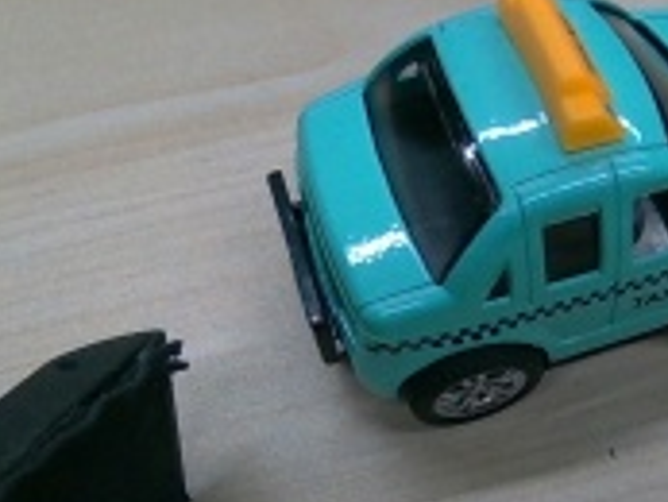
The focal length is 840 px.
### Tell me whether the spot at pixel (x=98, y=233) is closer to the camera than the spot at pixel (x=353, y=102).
no

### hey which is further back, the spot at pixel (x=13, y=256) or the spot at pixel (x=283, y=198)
the spot at pixel (x=13, y=256)

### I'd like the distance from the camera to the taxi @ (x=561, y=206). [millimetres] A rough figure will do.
roughly 81 mm

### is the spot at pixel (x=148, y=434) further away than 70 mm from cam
yes

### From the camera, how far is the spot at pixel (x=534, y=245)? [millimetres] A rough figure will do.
roughly 83 mm

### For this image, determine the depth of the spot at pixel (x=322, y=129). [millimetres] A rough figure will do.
roughly 91 mm

